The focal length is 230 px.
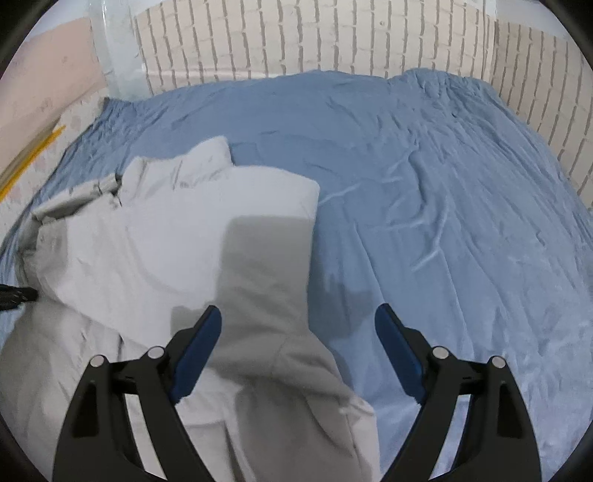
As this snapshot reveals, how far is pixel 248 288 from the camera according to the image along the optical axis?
0.589ft

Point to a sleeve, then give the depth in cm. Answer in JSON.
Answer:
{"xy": [267, 267], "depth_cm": 19.0}

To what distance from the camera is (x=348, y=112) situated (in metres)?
0.509

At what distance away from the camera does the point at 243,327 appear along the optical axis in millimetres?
164

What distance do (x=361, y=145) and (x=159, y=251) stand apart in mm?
384

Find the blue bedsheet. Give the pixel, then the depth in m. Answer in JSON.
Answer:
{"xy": [426, 185], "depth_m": 0.321}

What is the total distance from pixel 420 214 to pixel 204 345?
11.97 inches

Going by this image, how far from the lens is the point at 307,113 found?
0.507 m

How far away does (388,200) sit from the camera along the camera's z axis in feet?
1.010

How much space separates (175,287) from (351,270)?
18.1 cm

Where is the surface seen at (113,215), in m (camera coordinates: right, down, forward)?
(-0.255, -0.039, 0.239)

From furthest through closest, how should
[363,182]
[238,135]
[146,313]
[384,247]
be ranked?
[238,135] > [363,182] > [384,247] > [146,313]

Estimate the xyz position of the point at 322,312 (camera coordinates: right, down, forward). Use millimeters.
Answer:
(25, 69, 222)

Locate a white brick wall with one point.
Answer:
[315, 37]

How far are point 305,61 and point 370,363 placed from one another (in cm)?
106.4

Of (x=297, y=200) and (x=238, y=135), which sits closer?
(x=297, y=200)

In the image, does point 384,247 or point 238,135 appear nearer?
point 384,247

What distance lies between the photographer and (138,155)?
0.456 meters

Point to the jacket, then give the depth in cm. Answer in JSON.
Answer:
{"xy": [156, 237], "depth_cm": 21.4}

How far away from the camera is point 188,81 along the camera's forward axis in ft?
2.663

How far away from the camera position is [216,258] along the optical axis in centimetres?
19.0
